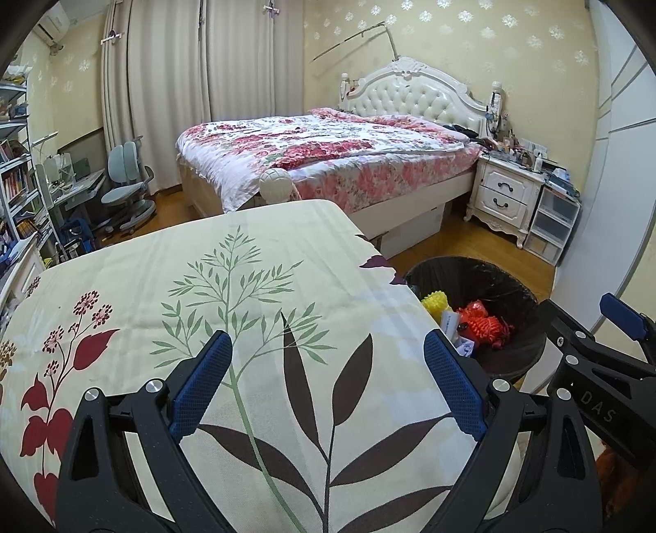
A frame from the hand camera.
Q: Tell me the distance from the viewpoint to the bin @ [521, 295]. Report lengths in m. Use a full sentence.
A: The image puts the bin @ [521, 295] at a depth of 0.36 meters.
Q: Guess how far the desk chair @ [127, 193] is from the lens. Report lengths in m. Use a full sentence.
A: Measured from the camera, the desk chair @ [127, 193] is 1.60 meters away.
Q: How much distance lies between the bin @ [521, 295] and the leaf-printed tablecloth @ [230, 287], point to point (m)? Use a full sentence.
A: As the crow flies, the bin @ [521, 295] to the leaf-printed tablecloth @ [230, 287] is 0.48 meters.
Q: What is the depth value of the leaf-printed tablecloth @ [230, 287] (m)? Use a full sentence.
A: The camera's distance to the leaf-printed tablecloth @ [230, 287] comes out to 0.28 meters.
